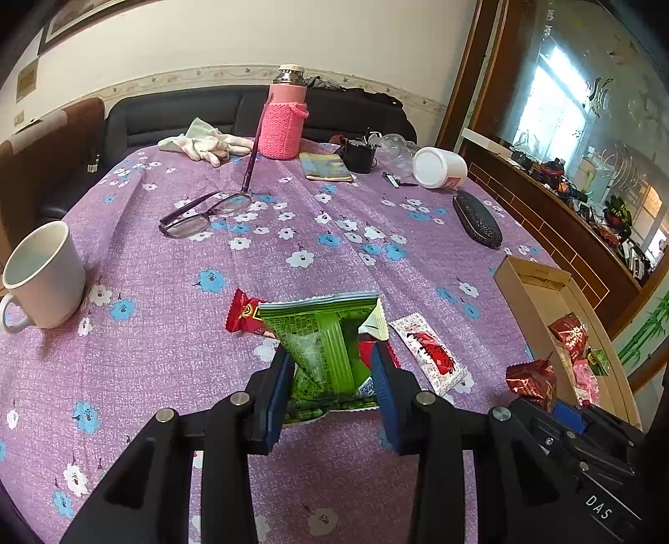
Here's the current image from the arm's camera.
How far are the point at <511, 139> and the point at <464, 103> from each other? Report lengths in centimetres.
about 37.2 centimetres
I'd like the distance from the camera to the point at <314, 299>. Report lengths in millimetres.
about 111 millimetres
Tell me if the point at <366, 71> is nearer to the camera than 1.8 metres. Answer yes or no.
yes
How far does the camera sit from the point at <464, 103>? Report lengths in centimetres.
about 117.8 centimetres
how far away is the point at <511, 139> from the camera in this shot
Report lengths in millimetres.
about 1085 millimetres
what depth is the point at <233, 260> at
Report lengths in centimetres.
about 22.6 centimetres
